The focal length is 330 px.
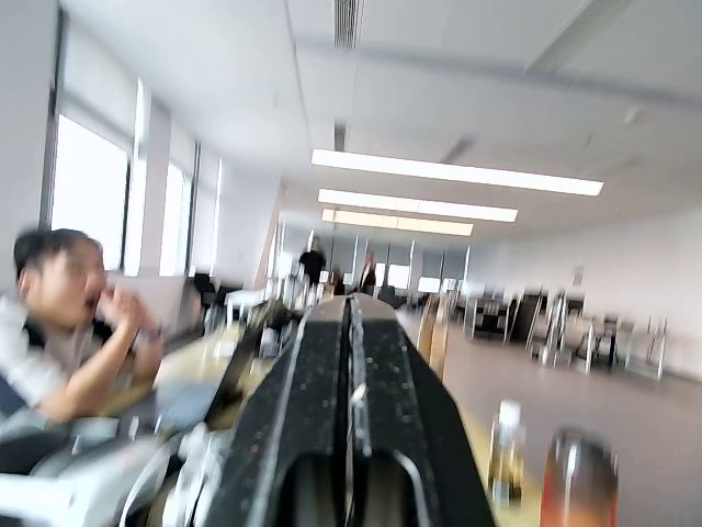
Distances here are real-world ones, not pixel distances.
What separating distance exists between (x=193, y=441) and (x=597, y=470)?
68.6cm

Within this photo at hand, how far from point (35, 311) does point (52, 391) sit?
218 millimetres

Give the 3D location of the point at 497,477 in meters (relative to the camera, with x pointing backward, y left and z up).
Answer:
(-0.681, -0.300, -0.396)

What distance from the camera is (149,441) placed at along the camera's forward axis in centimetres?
56.1

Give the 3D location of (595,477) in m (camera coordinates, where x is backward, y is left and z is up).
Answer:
(-0.443, -0.327, -0.259)

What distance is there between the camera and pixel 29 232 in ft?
2.77

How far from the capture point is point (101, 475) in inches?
18.31

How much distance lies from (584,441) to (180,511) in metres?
0.59

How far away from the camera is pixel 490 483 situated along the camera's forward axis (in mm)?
691

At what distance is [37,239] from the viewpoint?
0.85 metres

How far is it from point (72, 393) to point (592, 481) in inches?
42.70

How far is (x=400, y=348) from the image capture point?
66 millimetres

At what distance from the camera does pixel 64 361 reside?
0.91 m

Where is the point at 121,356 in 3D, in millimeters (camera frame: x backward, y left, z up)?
(-913, 627, -201)

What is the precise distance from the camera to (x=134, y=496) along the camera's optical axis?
0.50 meters

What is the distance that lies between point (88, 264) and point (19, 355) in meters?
0.27

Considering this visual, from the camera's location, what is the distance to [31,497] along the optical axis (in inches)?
17.28

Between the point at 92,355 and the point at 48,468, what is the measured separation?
0.66 meters
